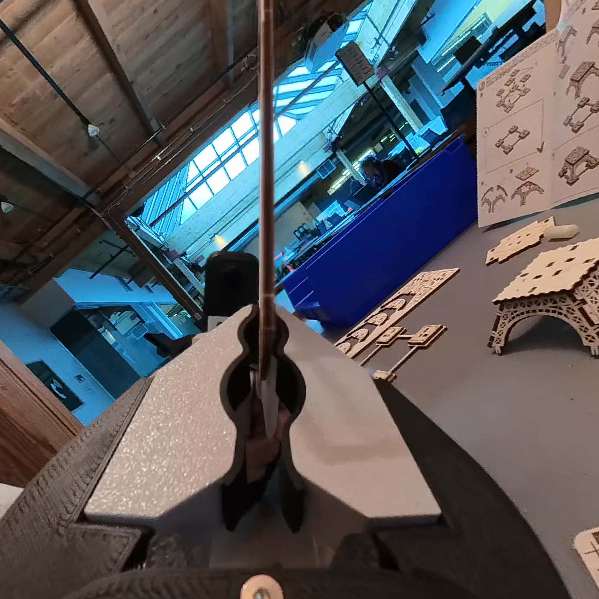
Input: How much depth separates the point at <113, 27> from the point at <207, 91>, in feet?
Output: 5.1ft
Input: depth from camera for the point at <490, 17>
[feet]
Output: 18.3ft
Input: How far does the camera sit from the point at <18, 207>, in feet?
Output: 13.6ft
